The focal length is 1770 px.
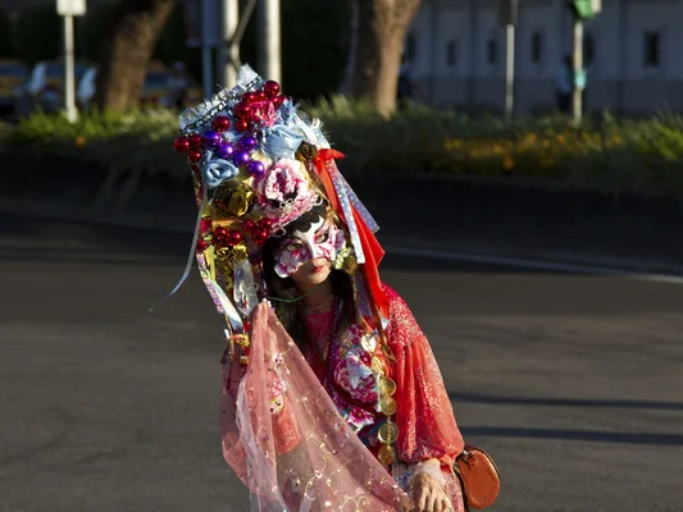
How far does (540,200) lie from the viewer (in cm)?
1561

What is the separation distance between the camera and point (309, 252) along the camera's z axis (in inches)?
161

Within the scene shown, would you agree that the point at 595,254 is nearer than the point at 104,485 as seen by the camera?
No

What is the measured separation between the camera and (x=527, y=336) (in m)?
11.2

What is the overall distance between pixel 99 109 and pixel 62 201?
534 cm

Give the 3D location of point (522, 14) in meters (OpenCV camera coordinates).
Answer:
(5.65, -7.56, 55.45)

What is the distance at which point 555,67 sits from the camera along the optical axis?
53.6 m

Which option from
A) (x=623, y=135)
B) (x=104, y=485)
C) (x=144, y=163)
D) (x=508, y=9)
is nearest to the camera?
(x=104, y=485)

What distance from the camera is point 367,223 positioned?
4200 mm

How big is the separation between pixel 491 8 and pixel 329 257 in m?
52.8

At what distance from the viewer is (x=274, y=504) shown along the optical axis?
412 cm

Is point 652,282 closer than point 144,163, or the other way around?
point 652,282

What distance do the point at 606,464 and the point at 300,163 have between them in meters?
4.07

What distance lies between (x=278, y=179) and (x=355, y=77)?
18.6m

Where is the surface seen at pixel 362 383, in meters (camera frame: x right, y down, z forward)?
(0.05, 0.30, 4.15)

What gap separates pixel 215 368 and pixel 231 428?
5.89 m

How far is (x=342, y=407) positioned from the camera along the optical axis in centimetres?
423

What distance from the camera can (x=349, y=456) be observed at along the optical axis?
4.15 metres

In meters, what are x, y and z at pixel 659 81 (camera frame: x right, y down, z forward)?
(8.89, -4.89, 49.59)

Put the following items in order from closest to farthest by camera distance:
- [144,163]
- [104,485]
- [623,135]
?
[104,485] → [623,135] → [144,163]

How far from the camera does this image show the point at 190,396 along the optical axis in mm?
9284

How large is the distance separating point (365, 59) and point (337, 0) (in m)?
24.2

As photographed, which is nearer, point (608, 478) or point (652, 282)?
point (608, 478)
